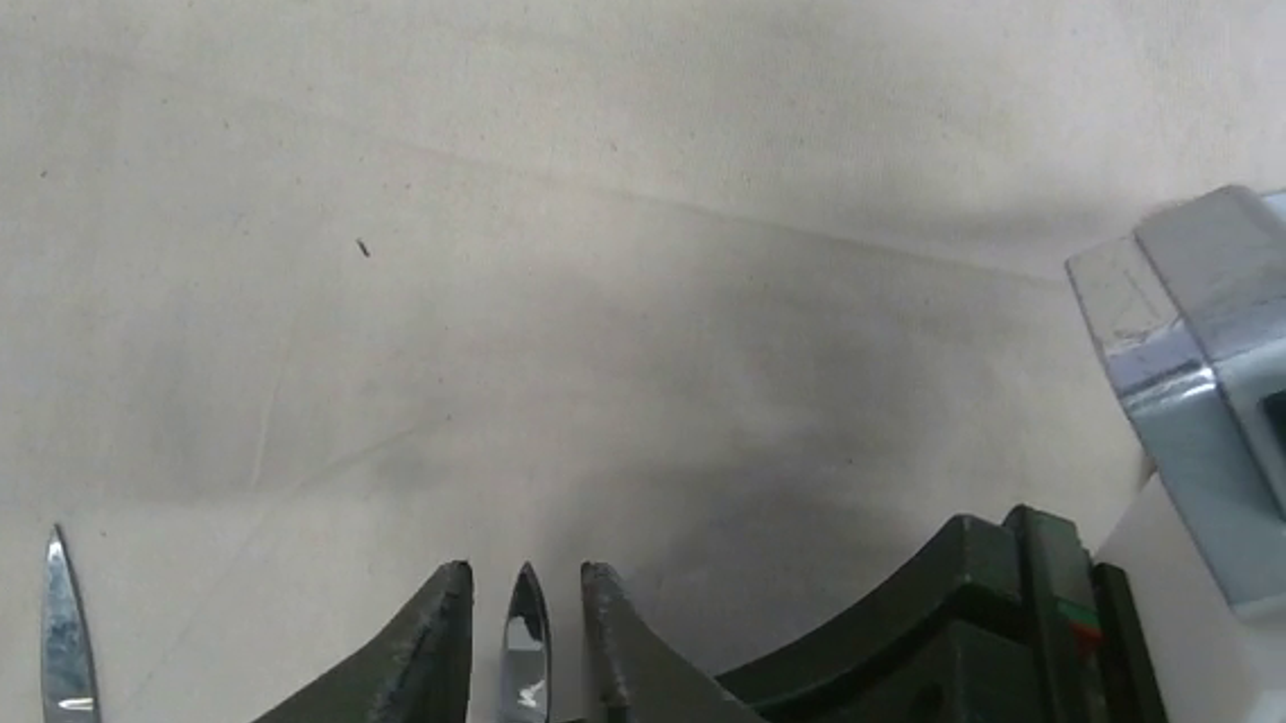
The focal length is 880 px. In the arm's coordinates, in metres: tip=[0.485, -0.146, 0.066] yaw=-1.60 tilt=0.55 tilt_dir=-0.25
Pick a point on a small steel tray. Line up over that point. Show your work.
Small steel tray: at (1194, 362)
Where the gripper would land: (508, 481)
Offset right in the picture ~ 0.056 m
Offset up in the picture ~ 0.051 m
Picture right, in the arm's axes = (cos(yaw), sin(yaw)) = (cos(-1.60), sin(-1.60)) = (-0.029, -1.000)
Picture up, in the arm's axes = (-sin(yaw), cos(yaw)) = (1.000, -0.029)
Move = offset right * picture right + offset up * picture up = 0.056 * (-0.029, -1.000) + 0.051 * (1.000, -0.029) = (0.049, -0.057) m
New position = tip + move = (0.485, -0.146) + (0.049, -0.057) = (0.534, -0.203) m
Distance to move = sqrt(0.049**2 + (-0.057)**2) = 0.075 m
Already lined up (within 0.02 m)? 0.075 >= 0.02, so no
